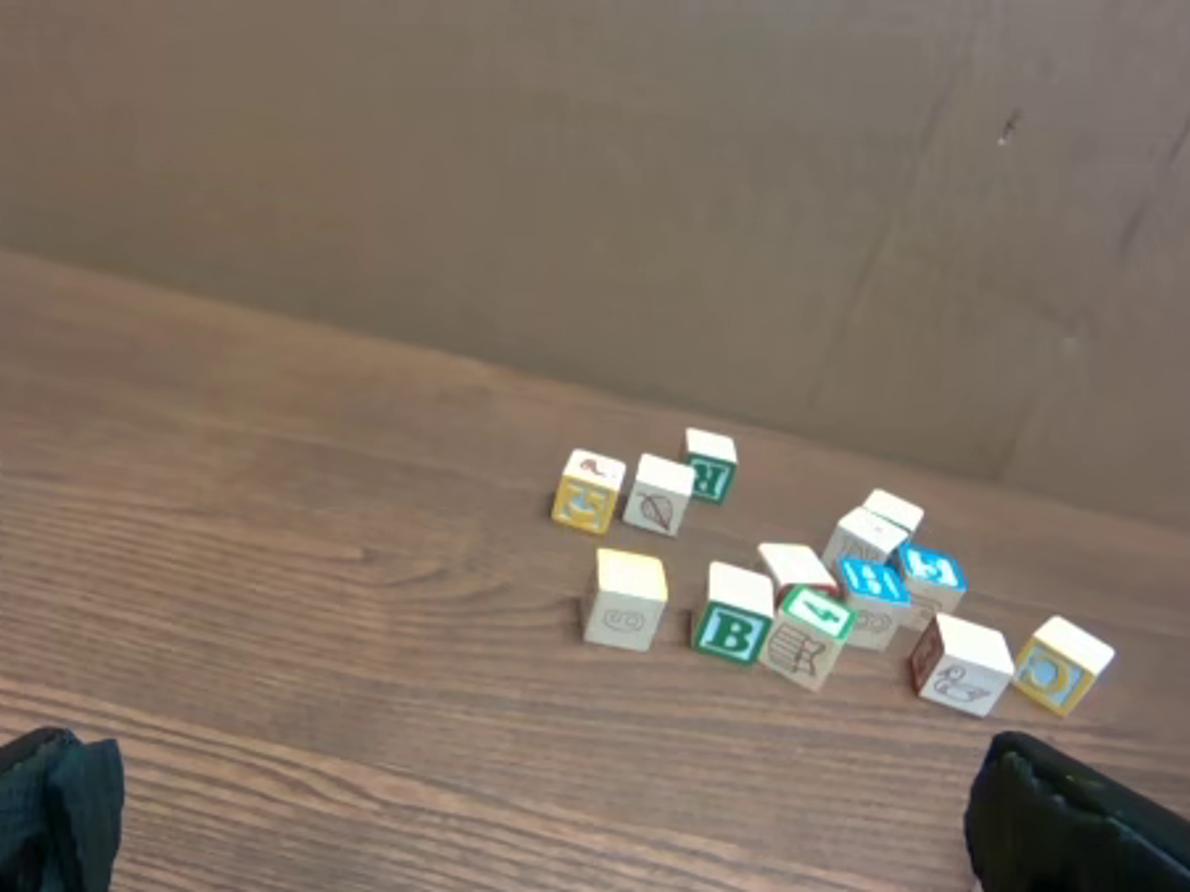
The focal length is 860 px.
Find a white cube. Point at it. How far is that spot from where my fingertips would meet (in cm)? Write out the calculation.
Where the fingertips would meet: at (503, 780), depth ≈ 9.5 cm
White cube: at (959, 663), depth ≈ 38.0 cm
Ahead = object depth − fingertip depth = 38.0 − 9.5 = 28.5 cm
Right of the fingertips ≈ 20.1 cm
Down from the fingertips ≈ 5.0 cm
Straight-line distance = √(ahead² + right² + down²) = √(28.5² + 20.1² + 5.0²) = 35.2 cm
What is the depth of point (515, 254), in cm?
61.1
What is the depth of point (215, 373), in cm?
52.6
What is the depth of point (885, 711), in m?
0.382
